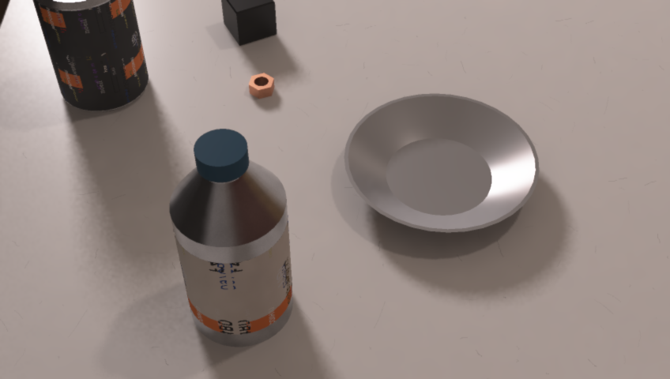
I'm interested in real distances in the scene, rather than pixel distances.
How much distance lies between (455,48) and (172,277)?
0.34m

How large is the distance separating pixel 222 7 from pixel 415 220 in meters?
0.30

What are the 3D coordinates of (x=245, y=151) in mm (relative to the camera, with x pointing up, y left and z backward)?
(21, 50, -491)

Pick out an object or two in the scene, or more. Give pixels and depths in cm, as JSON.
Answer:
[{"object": "nut", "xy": [261, 85], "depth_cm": 75.6}, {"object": "plate", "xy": [442, 163], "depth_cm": 68.8}]

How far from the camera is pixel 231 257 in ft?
1.68

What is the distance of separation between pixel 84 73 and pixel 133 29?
0.05 meters

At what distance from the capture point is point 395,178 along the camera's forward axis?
67.7 centimetres

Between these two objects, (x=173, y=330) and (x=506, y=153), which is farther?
(x=506, y=153)

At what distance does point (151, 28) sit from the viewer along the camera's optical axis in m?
0.81

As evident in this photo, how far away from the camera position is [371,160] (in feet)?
2.23

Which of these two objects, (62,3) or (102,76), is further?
(102,76)

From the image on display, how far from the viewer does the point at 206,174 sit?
0.49 metres

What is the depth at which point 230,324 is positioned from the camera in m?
0.56

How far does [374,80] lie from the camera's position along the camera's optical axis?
0.76m

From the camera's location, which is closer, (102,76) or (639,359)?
(639,359)

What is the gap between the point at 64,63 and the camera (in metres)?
0.70

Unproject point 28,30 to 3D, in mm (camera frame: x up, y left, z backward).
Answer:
(146, 281, -810)

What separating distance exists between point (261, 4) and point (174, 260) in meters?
0.26
